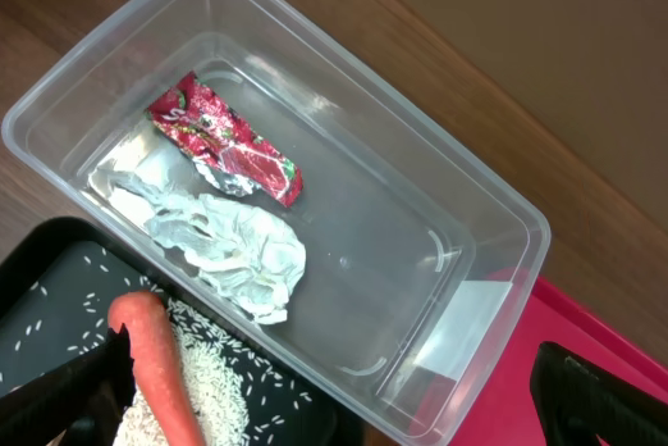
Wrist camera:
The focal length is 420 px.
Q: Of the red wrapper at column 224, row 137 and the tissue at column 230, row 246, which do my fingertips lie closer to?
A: the tissue
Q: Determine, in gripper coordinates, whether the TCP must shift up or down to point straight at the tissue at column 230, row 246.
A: down
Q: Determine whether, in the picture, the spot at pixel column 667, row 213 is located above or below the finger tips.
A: above
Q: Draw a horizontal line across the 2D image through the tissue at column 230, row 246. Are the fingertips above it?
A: no
